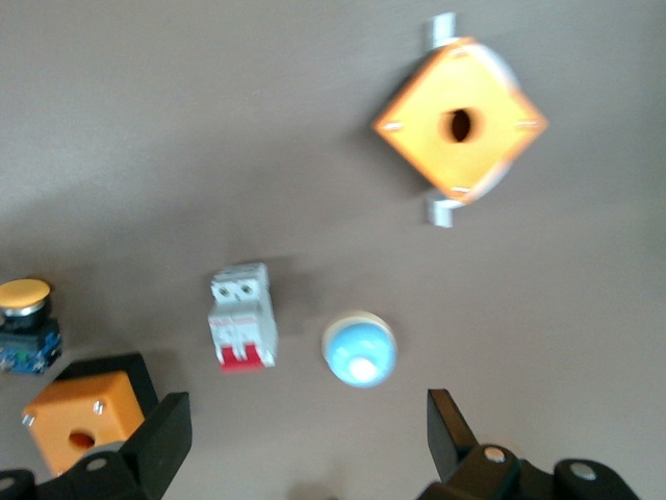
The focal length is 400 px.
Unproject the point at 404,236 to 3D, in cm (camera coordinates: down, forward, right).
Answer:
(-1.3, 34.6, 5.9)

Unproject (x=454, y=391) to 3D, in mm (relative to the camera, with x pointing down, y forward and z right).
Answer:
(140, 402, 119)

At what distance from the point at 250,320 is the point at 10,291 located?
0.209 m

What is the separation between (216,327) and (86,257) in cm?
14.4

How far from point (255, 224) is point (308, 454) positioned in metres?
0.257

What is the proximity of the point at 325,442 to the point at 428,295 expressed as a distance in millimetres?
194

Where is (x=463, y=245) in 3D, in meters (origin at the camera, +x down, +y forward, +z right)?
(-0.006, 0.350, 0.111)

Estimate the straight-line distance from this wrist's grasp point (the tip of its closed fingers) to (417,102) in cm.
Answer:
18.6

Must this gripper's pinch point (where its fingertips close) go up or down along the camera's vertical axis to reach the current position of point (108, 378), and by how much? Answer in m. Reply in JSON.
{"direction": "down", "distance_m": 0.049}

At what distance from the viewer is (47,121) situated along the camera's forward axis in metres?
0.307

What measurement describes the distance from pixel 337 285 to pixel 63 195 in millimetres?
239

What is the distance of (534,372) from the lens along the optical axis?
397 millimetres

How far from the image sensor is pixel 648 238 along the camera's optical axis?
0.352 metres

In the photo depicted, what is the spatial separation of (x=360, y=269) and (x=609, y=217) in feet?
0.721

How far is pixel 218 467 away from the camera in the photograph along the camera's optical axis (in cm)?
42.9

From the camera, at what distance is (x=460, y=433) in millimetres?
116

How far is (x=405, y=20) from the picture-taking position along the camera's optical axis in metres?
0.289

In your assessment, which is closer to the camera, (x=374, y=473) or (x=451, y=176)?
(x=451, y=176)

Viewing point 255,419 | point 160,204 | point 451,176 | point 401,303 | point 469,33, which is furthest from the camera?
point 255,419

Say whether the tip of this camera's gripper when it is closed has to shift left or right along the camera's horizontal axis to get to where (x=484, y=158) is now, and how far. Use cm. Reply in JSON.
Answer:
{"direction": "right", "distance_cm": 10.9}

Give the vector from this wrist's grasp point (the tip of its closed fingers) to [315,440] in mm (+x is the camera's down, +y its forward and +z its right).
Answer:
(137, 256, -10)

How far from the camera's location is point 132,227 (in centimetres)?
33.7

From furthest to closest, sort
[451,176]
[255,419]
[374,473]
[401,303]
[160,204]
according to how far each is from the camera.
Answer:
1. [374,473]
2. [255,419]
3. [401,303]
4. [160,204]
5. [451,176]

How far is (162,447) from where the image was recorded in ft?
0.410

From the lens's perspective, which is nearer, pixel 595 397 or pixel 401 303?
pixel 401 303

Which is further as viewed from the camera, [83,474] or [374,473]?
[374,473]

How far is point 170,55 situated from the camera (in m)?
0.293
